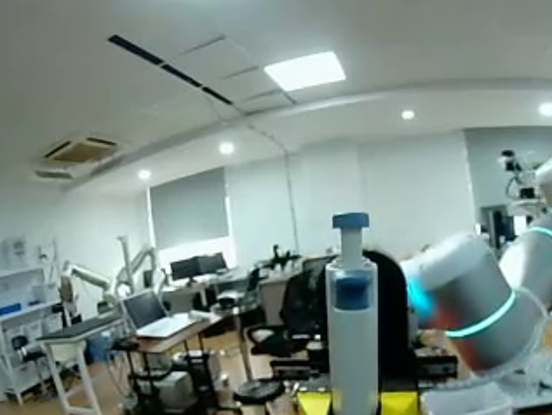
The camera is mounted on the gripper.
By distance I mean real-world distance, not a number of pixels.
distance from the spot at (166, 93) to the spot at (309, 316)?
Roughly 2.29 metres.
distance from the spot at (323, 124) to the spot at (60, 288)?
Roughly 3.42 metres.
distance from the spot at (58, 361) to the spot at (223, 391)?
Roughly 2.48 metres.
What's the range from the camera to the spot at (251, 215)?
The camera is 5.73 metres from the spot at (251, 215).
Could you estimate how far the spot at (166, 93) is from the camera?
About 3.15 metres.
Are the camera and the spot at (58, 361) less than 5 metres apart? (yes/no)
yes
Tell me the distance from the viewpoint to the spot at (309, 316).
The spot at (309, 316) sits about 2.58 metres away.
